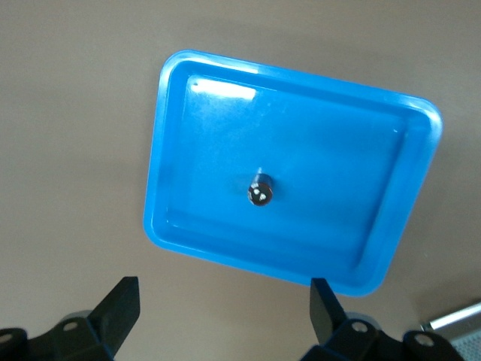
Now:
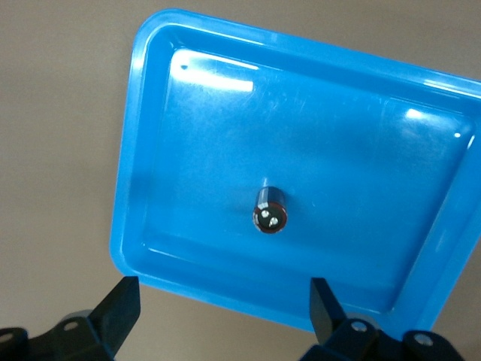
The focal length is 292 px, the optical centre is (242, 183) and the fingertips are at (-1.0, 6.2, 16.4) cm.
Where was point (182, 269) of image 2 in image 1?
[196, 238]
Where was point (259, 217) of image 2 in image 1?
[252, 194]
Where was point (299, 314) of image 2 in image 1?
[284, 269]
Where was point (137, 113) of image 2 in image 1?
[163, 123]
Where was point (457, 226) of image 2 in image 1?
[399, 197]
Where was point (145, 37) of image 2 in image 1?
[168, 69]
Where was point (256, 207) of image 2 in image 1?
[250, 187]
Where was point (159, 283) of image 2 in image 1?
[179, 248]
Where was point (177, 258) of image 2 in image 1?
[192, 230]
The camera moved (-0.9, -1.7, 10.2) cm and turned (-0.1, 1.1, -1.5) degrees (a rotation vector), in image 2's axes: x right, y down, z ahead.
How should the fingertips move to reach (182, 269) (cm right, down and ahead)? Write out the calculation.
In image 1: (196, 238)
Lens distortion: small
Corrected for the turn = (196, 238) rotated by (0.1, -1.1, 1.5) degrees = (189, 236)
Disparity in y = 236 - 269 = -33 px
Pixels from centre = 236 - 183 = 53 px
Depth = (focal length × move down - pixels from centre × move ahead) / disparity = (292 × (-1.7) - 53 × 10.2) / (-33) = (-496.4 - 540.6) / (-33) = -1037 / (-33) = 31.4 cm
Right of the camera = (x - centre x) × depth / focal length = (182 - 242) × 31.4 / 292 = -6.5 cm
Down from the camera = (y - centre y) × depth / focal length = (269 - 183) × 31.4 / 292 = 9.2 cm
From the fingertips = (right, down, depth) - fingertips = (-6.5, 9.2, 31.4) - (-1.0, 6.2, 16.4) = (-5.5, 3.0, 15.0) cm
Between the fingers? no
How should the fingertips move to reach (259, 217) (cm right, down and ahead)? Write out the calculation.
In image 1: (252, 194)
Lens distortion: small
Corrected for the turn = (252, 194) rotated by (0.1, -1.1, 1.5) degrees = (246, 194)
Disparity in y = 194 - 217 = -23 px
Pixels from centre = 194 - 183 = 11 px
Depth = (focal length × move down - pixels from centre × move ahead) / disparity = (292 × (-1.7) - 11 × 10.2) / (-23) = (-496.4 - 112.2) / (-23) = -608.6 / (-23) = 26.5 cm
Right of the camera = (x - centre x) × depth / focal length = (259 - 242) × 26.5 / 292 = 1.5 cm
Down from the camera = (y - centre y) × depth / focal length = (217 - 183) × 26.5 / 292 = 3.1 cm
From the fingertips = (right, down, depth) - fingertips = (1.5, 3.1, 26.5) - (-1.0, 6.2, 16.4) = (2.5, -3.1, 10.1) cm
Between the fingers? no
